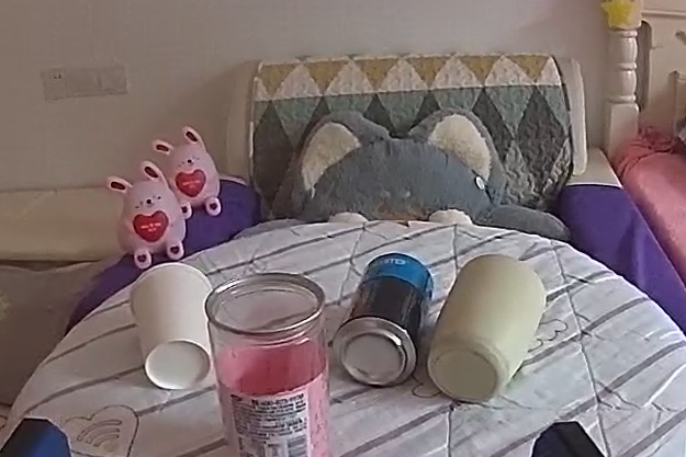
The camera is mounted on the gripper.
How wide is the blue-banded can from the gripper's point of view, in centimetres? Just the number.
5.5
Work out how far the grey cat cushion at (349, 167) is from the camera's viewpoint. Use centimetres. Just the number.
126.3
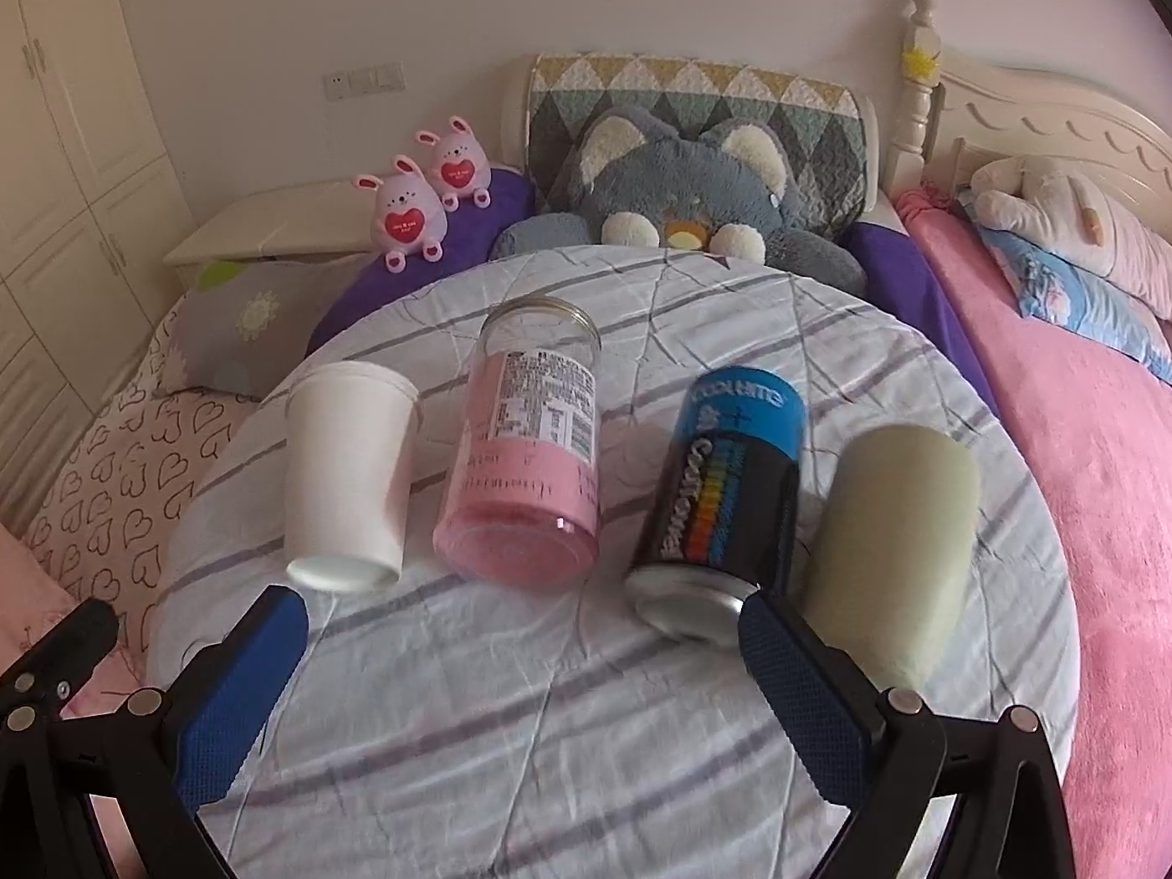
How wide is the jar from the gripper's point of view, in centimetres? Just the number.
5.8
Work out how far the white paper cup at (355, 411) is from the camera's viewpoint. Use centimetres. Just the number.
22.4
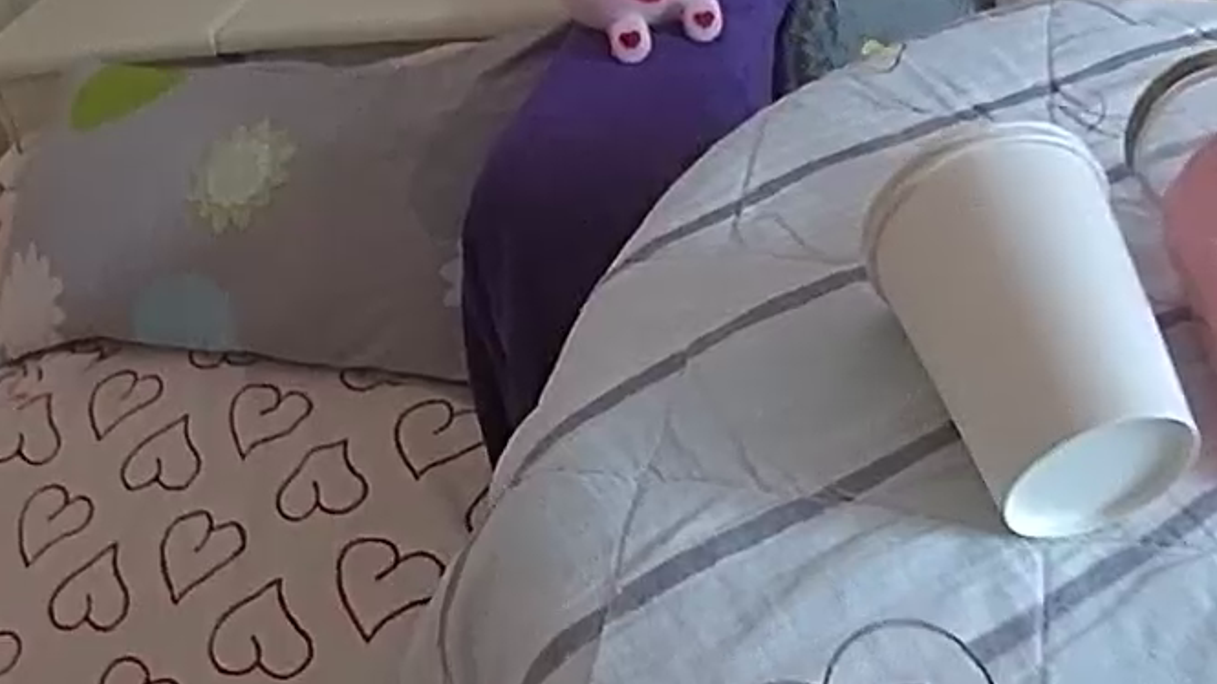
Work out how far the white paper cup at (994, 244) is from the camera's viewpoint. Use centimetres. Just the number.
27.0
